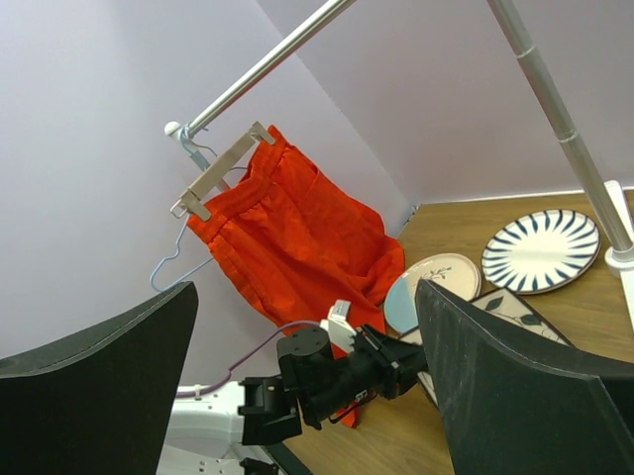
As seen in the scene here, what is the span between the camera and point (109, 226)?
2.437ft

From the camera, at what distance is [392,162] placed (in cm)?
106.2

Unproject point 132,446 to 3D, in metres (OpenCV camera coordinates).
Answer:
(-0.048, 0.053, 0.099)

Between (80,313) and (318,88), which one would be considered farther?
(318,88)

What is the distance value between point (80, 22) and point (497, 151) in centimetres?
86.0

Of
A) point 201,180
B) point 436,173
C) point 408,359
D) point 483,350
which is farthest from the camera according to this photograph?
point 436,173

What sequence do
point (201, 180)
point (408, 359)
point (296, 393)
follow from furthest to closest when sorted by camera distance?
1. point (201, 180)
2. point (408, 359)
3. point (296, 393)

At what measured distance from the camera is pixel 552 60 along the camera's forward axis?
621mm

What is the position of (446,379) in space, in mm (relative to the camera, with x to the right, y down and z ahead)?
(37, 41, 114)

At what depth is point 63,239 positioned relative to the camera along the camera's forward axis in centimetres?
70.4

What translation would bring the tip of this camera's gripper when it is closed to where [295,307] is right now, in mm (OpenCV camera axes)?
(-37, 101, 545)

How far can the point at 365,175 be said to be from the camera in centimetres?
107.2

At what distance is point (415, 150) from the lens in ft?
3.19

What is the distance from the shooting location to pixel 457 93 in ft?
2.55

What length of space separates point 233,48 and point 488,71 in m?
0.55

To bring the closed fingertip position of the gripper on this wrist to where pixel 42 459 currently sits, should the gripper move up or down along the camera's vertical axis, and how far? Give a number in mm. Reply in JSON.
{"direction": "down", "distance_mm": 20}

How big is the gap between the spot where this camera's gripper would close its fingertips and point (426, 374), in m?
0.47

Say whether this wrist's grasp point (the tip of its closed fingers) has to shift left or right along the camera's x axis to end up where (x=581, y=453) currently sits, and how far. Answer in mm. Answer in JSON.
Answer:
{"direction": "right", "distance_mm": 46}

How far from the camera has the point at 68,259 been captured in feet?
2.32

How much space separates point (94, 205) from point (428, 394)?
0.68m

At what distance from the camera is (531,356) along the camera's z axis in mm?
75

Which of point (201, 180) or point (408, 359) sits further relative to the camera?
point (201, 180)

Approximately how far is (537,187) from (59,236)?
95.0 cm

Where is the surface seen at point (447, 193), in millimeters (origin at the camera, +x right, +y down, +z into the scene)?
(333, -121, 1015)

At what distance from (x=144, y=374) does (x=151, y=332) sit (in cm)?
1.2

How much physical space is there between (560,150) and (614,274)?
0.857 feet

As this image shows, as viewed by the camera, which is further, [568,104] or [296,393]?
[568,104]
